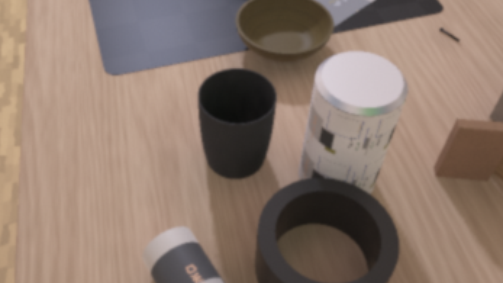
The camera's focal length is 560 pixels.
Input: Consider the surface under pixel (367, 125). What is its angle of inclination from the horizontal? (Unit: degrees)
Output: 90 deg.
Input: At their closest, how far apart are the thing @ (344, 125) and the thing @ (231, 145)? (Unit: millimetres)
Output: 27 millimetres.
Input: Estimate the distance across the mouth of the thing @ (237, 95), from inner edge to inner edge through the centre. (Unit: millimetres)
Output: 62 millimetres.
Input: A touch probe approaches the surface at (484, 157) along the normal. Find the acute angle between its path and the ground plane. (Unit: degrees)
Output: 0 deg.
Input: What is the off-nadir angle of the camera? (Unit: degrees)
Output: 40 deg.
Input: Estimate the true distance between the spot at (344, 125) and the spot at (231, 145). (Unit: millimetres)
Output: 98 millimetres.
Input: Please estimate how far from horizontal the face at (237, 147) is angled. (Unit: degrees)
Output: 88 deg.
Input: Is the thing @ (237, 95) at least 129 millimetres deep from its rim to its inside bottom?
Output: No.
